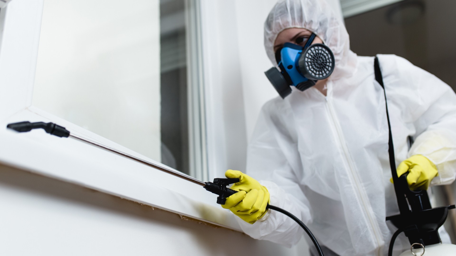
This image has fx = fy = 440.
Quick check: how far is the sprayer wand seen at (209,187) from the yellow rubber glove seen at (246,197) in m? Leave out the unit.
0.115
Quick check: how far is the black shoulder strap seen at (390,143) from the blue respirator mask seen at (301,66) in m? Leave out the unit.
0.292
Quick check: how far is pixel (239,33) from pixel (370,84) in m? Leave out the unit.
0.473
